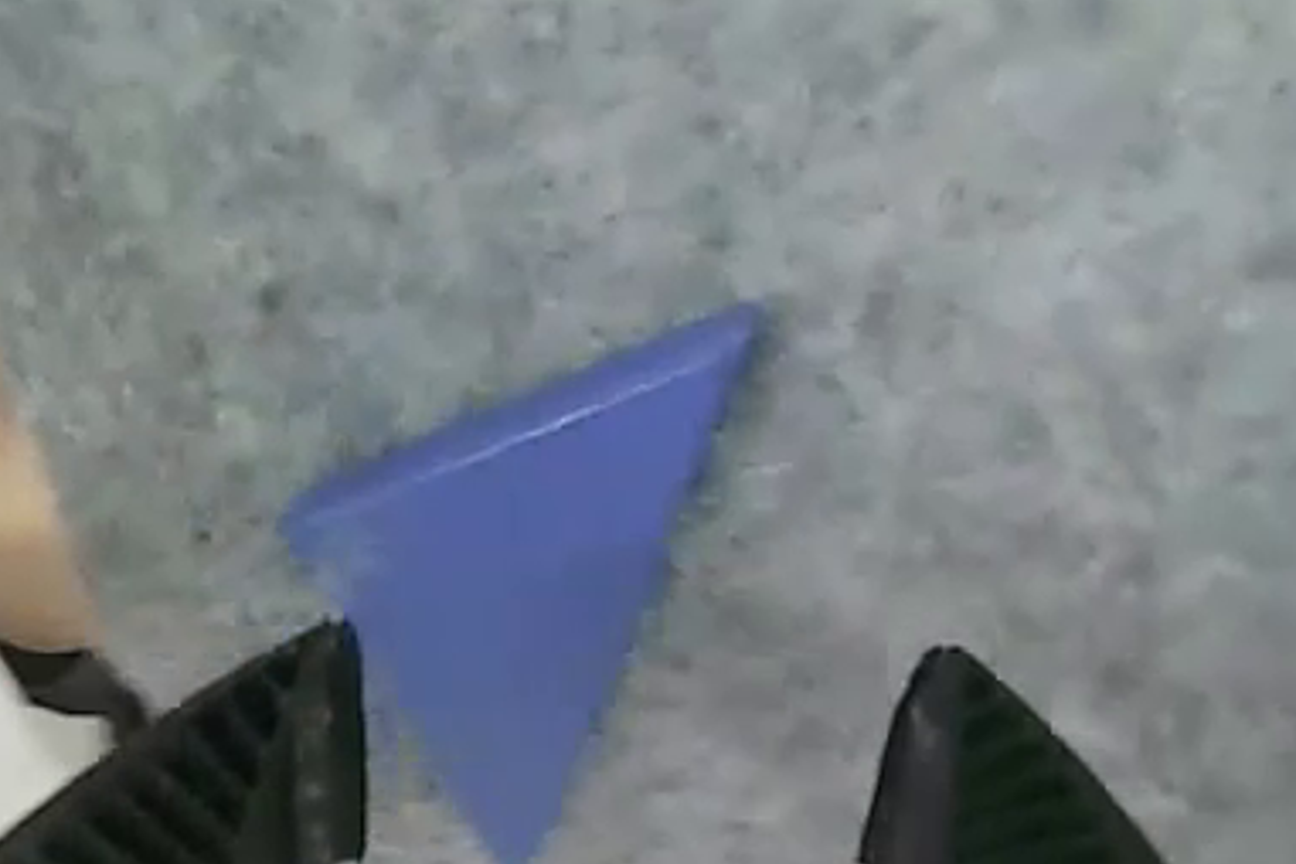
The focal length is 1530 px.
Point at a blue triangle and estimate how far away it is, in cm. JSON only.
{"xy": [494, 556], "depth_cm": 14.2}
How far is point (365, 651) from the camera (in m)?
0.152
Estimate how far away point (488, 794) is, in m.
0.158
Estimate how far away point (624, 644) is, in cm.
14.4
